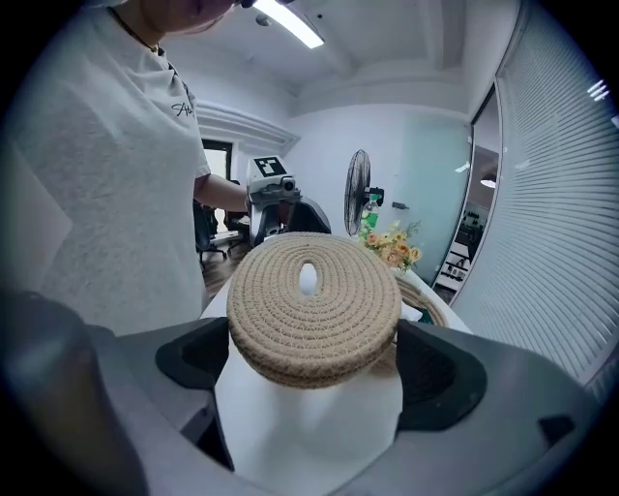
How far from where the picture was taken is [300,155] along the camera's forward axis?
2.547 metres

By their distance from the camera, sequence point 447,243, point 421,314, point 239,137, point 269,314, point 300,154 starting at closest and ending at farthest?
1. point 269,314
2. point 421,314
3. point 447,243
4. point 239,137
5. point 300,154

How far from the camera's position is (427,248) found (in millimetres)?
1692

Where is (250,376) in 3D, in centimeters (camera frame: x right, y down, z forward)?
(-7.6, 15.9, 14.1)

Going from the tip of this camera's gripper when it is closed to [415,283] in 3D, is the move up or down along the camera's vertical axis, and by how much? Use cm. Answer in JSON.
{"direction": "down", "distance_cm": 5.9}

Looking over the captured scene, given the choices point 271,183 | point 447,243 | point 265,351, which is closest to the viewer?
point 265,351

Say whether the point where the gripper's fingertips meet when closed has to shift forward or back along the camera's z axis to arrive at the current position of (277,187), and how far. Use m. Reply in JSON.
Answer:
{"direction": "forward", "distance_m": 0.154}

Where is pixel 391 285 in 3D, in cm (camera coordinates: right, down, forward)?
(6.9, 3.1, 11.5)

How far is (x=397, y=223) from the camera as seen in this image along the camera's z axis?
0.391 metres

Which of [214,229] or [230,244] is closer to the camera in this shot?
[214,229]

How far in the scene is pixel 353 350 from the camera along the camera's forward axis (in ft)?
0.270

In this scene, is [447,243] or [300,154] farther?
[300,154]

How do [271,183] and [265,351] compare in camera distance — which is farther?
[271,183]

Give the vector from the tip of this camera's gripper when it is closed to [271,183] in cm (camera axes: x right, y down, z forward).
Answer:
(-6.7, -17.4, 14.8)

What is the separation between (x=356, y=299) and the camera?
107 millimetres

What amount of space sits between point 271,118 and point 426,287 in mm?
3369

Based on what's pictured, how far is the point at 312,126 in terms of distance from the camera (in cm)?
222.2

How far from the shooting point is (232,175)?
228.5 cm

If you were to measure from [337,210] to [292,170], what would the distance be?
130.0cm

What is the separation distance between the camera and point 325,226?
266 millimetres

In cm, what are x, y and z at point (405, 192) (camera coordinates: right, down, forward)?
(126.3, -75.4, 168.4)

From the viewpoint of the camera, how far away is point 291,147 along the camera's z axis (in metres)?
2.619

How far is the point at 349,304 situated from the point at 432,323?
17.5 cm

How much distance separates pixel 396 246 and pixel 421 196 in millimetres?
1825

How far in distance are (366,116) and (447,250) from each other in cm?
222.6

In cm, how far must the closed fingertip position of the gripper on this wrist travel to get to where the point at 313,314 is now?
1.2

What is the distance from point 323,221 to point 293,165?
2959 millimetres
